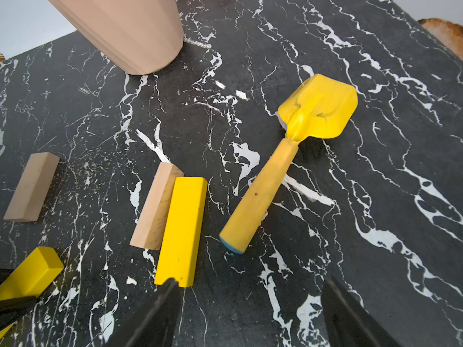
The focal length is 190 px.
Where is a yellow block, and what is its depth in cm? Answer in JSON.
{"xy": [181, 231], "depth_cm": 17.4}
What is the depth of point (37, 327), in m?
0.178
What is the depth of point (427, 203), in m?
0.167
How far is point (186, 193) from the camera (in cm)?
18.6
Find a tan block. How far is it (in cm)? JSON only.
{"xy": [157, 206], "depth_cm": 17.7}
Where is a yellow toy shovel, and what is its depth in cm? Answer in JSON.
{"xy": [285, 160], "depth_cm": 17.1}
